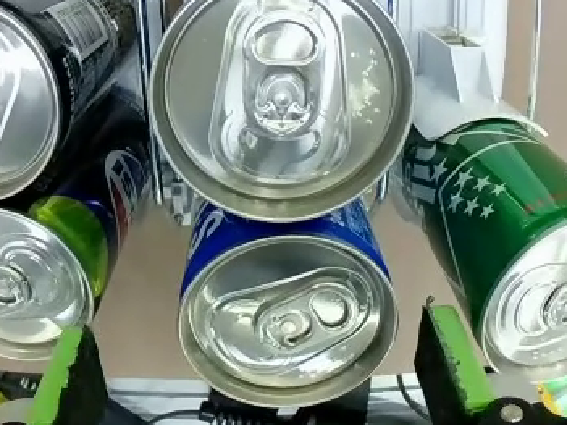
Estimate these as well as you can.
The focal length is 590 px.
<question>In the photo, is the green can seen at (543, 262) further right or further left than the second-row blue can seen at (288, 314)?</question>
<answer>Right</answer>
<question>I'm curious, is the second-row blue can seen at (288, 314) narrower than 7.8cm? Return a boolean.</question>
<answer>True</answer>
